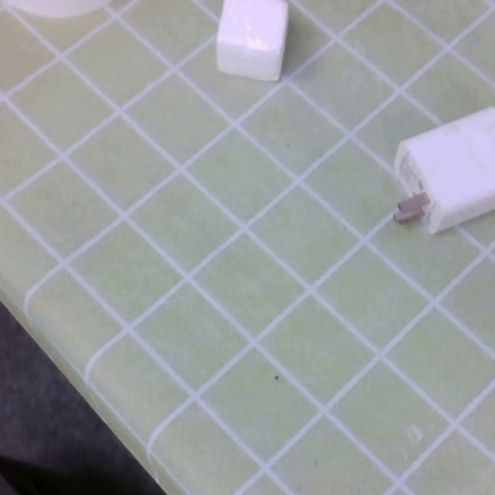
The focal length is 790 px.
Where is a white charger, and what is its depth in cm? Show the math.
Position in the image: (461, 170)
Edge pixels: (437, 127), (472, 216)
Span in pixels = √((472 - 437)² + (216 - 127)²) = 96 px
True span ≈ 4.8 cm
Distance from the camera = focal length × true span / span in pixels = 790 × 4.8 / 96 = 39.5 cm
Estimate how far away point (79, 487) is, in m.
1.021
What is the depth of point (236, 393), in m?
0.378
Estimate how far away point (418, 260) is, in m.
0.402
